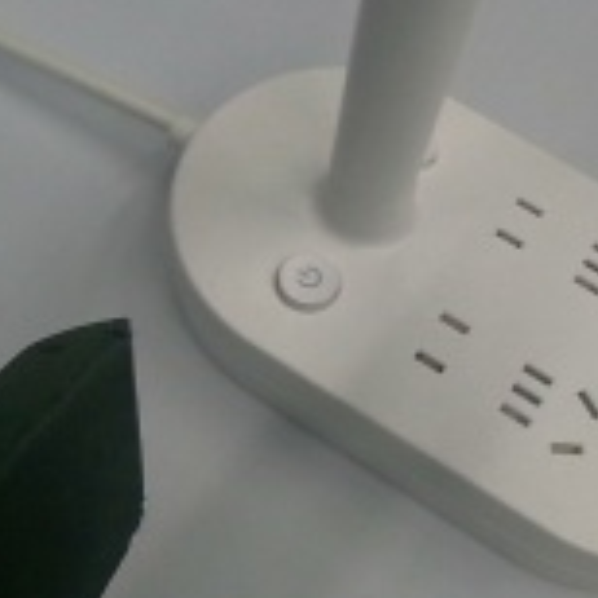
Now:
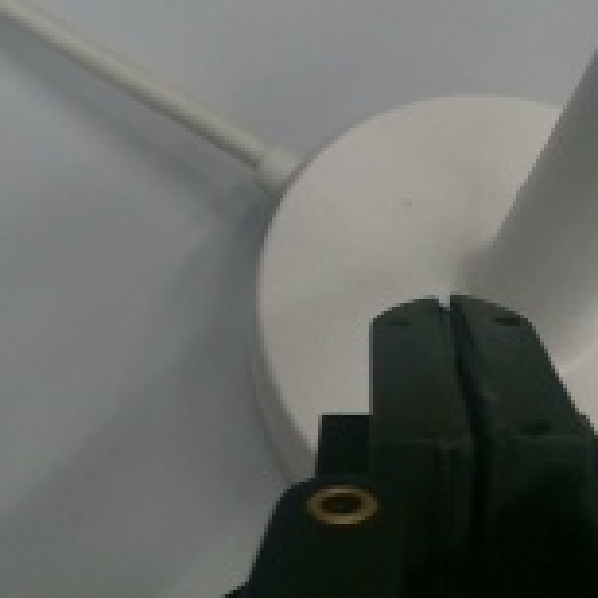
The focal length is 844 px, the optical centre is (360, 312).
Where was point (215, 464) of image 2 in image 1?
[149, 347]
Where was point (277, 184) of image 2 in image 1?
[181, 144]
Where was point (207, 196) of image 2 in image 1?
[134, 159]
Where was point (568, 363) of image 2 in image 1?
[394, 244]
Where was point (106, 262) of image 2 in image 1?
[59, 210]
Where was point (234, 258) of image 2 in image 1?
[157, 202]
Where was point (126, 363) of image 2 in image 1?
[78, 281]
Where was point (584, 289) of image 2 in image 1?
[387, 183]
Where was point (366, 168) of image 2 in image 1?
[246, 123]
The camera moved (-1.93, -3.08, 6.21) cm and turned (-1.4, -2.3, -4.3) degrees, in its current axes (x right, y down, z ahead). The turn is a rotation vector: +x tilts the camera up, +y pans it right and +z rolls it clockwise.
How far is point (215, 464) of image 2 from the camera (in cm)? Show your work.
In image 1: (149, 347)
Lens distortion: small
With the camera's turn undone = (149, 347) rotated by (1.4, 2.3, 4.3) degrees = (183, 312)
Disparity in y = 312 − 464 = -152 px
Pixels from centre = 312 − 312 = 0 px
Depth = (focal length × move down − pixels from centre × move ahead) ÷ disparity = (844 × (-3.08) − 0 × 6.21) ÷ (-152) = (-2599.52 − 0) ÷ (-152) = -2599.52 ÷ (-152) = 17.1 cm
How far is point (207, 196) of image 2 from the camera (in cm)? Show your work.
In image 1: (134, 159)
Lens distortion: small
With the camera's turn undone = (134, 159) rotated by (1.4, 2.3, 4.3) degrees = (182, 124)
Disparity in y = 124 − 196 = -72 px
Pixels from centre = 124 − 312 = -188 px
Depth = (focal length × move down − pixels from centre × move ahead) ÷ disparity = (844 × (-3.08) − (-188) × 6.21) ÷ (-72) = (-2599.52 − (-1167.48)) ÷ (-72) = -1432.04 ÷ (-72) = 19.9 cm
